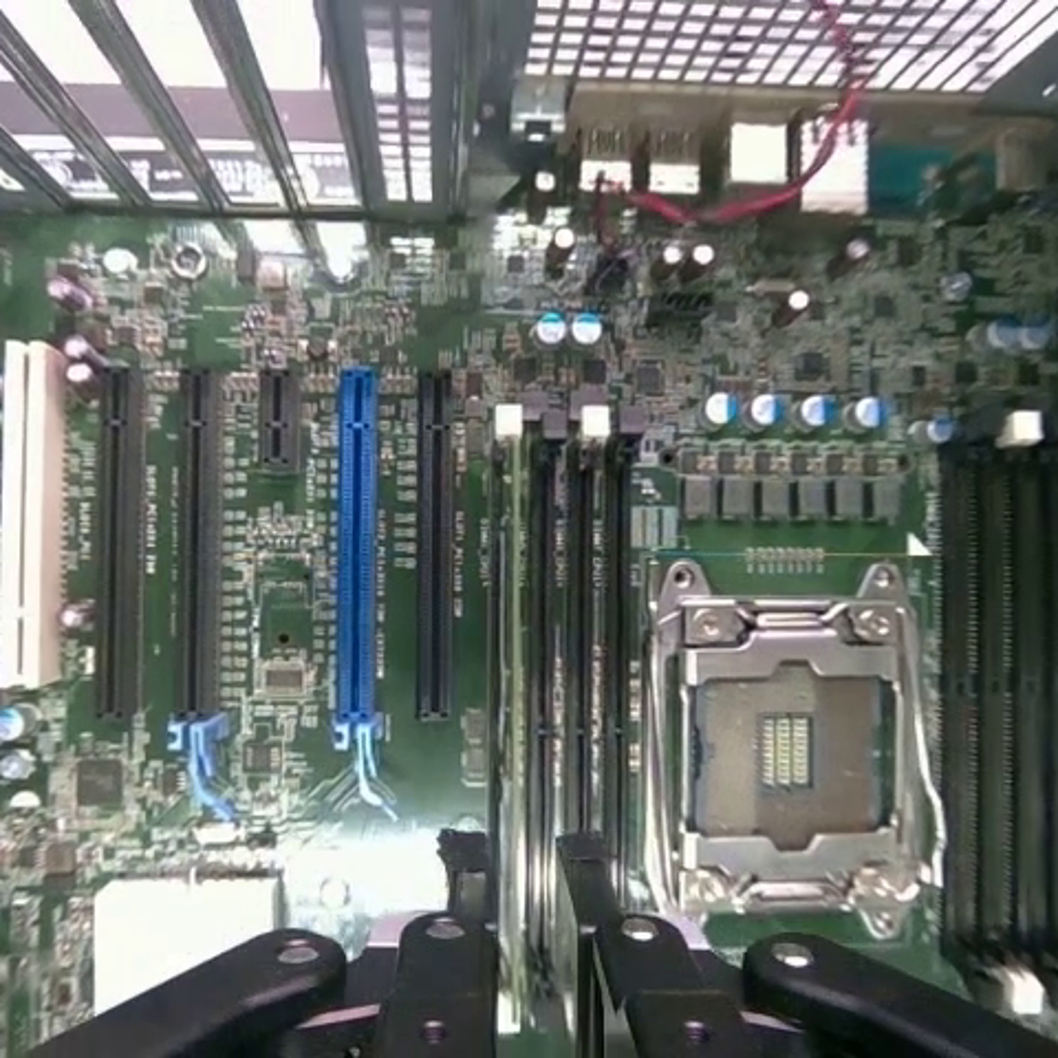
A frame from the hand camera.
Would nudging the camera rightward bring the CPU socket closer to the middle of the view?
yes
If the camera pans right, will the CPU socket drift toward the middle of the frame?
yes
